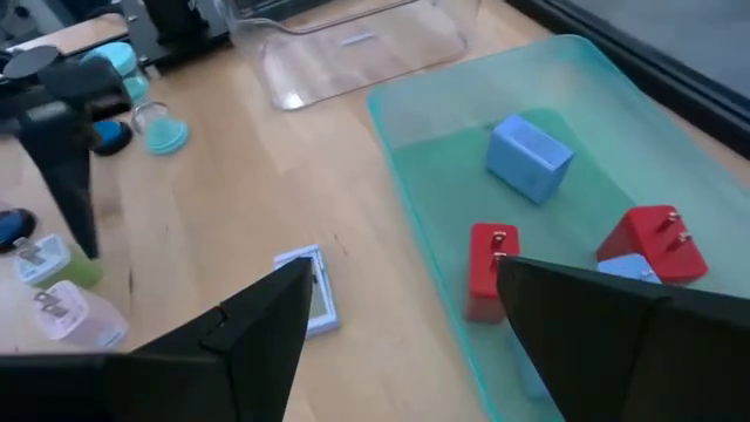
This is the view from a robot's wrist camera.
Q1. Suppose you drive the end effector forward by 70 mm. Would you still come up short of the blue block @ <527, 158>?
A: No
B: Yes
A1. B

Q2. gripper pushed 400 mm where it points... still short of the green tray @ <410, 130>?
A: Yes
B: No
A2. B

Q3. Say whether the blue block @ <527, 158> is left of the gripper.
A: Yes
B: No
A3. B

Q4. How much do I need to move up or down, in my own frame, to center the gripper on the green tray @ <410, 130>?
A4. 2 mm up

